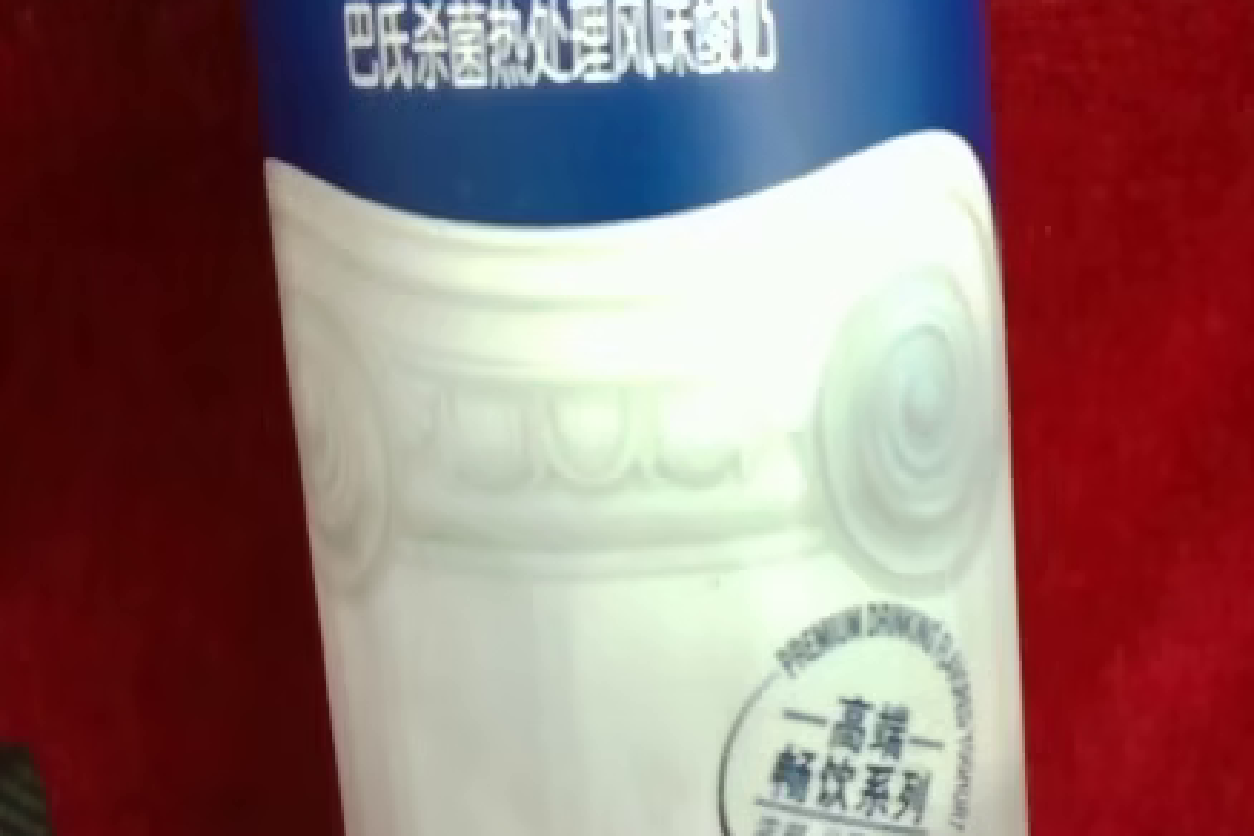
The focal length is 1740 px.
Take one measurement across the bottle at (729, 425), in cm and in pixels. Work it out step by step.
Actual size ≈ 4.5 cm
Endpoints: (299, 451), (1005, 410)
Size in pixels = √((1005 - 299)² + (451 - 410)²) = 707 px
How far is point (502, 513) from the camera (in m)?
0.10
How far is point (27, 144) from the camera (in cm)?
13.2
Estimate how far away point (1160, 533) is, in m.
0.16
